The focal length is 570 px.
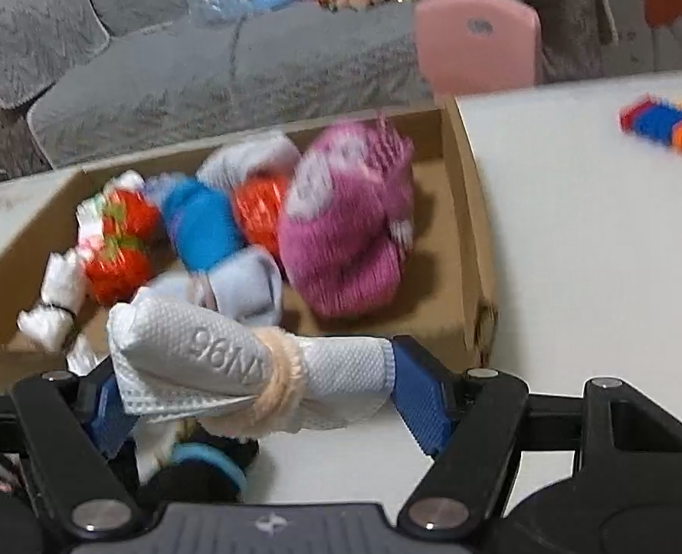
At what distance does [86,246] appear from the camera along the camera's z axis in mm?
374

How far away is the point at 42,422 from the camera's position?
0.077 m

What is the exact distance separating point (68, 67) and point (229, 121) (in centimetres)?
63.9

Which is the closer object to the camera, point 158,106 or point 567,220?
point 567,220

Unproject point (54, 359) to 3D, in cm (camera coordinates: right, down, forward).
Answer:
(-14.6, 4.6, 26.7)

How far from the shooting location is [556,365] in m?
0.247

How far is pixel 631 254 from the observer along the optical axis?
0.942 ft

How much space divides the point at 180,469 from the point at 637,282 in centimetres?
23.5

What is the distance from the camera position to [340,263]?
0.270 meters

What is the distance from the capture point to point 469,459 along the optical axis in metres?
0.074

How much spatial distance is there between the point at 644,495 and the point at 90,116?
4.453 ft

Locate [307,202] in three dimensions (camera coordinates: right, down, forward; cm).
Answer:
(-1.5, -3.4, 26.3)

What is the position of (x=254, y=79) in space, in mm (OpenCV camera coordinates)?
(-171, -400, 1102)

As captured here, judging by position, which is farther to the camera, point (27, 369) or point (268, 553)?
point (27, 369)

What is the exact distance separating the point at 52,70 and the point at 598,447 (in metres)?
1.619

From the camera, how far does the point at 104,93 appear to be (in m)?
1.205

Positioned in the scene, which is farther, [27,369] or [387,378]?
[27,369]

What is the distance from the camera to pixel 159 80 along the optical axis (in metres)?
1.172

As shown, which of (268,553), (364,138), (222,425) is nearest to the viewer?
(268,553)

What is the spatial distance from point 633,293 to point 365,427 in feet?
0.493

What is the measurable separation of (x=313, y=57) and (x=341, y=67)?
0.061m

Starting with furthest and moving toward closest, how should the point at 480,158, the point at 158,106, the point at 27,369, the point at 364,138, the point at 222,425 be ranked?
the point at 158,106, the point at 480,158, the point at 364,138, the point at 27,369, the point at 222,425

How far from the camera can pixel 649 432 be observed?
0.081m
